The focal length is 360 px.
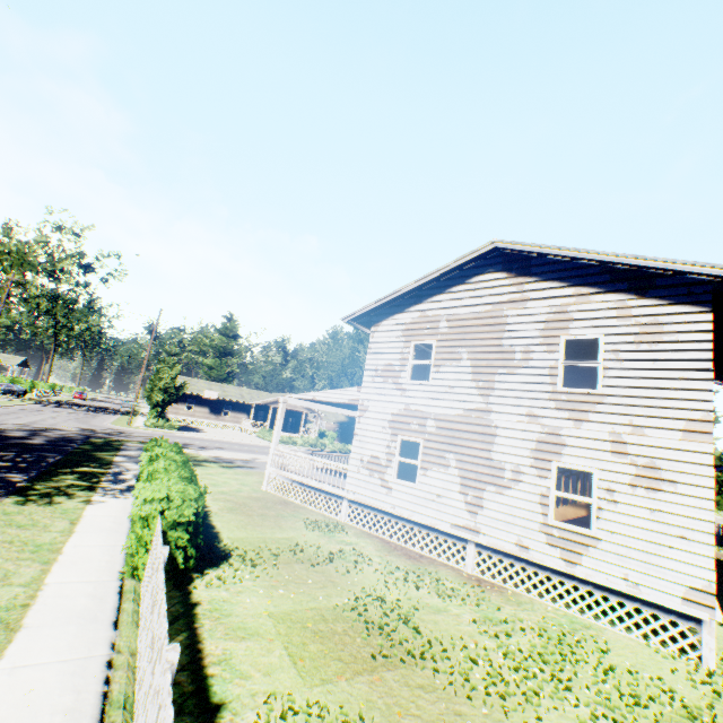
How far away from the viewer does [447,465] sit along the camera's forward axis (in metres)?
11.5

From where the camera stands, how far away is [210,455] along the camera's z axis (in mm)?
24734

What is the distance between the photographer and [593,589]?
8.62 meters

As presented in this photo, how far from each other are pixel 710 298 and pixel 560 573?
24.7 ft

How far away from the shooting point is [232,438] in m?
40.3

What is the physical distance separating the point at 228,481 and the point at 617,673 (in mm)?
15429

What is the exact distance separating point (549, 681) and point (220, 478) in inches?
613

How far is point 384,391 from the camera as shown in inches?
544

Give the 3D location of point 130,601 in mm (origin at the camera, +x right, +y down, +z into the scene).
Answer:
(-3857, 4008, 6035)

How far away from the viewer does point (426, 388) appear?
12.7 metres

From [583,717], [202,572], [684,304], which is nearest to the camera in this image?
[583,717]

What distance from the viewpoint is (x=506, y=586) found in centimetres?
974

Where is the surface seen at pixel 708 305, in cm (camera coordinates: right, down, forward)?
(812, -131, 845)

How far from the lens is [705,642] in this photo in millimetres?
7250

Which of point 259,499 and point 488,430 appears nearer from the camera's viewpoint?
point 488,430

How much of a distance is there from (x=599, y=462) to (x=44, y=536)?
1305cm

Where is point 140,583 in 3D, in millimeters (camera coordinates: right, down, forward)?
(-4143, 4164, 6781)

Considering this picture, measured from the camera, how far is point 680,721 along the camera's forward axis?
18.0 feet

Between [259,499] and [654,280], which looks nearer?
[654,280]

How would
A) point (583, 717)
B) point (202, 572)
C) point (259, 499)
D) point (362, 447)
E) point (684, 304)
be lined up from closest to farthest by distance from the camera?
point (583, 717)
point (202, 572)
point (684, 304)
point (362, 447)
point (259, 499)

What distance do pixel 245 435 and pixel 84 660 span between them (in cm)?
4635

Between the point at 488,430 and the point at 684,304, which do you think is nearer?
the point at 684,304

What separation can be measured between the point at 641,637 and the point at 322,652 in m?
7.23
